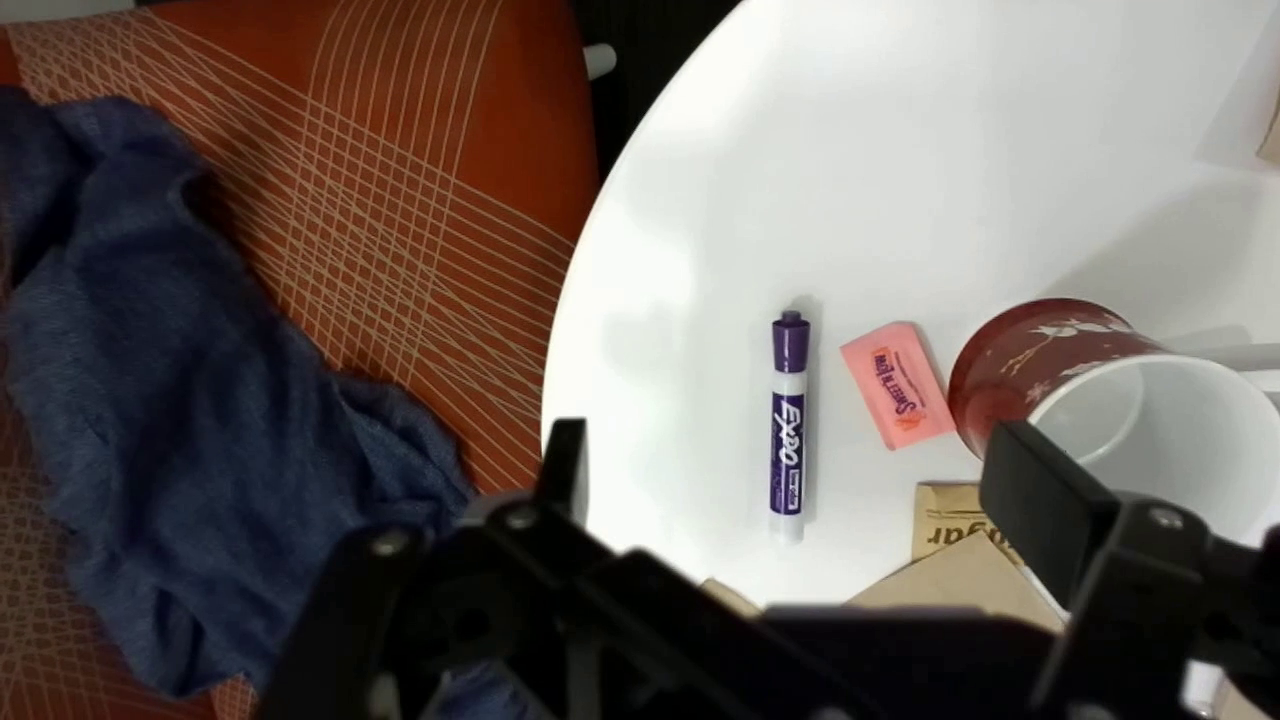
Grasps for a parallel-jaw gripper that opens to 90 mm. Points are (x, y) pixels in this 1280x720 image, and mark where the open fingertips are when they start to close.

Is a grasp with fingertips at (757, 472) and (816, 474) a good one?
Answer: Yes

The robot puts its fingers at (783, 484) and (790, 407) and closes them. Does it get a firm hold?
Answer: No

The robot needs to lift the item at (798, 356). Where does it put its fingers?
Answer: [[749, 430], [825, 431]]

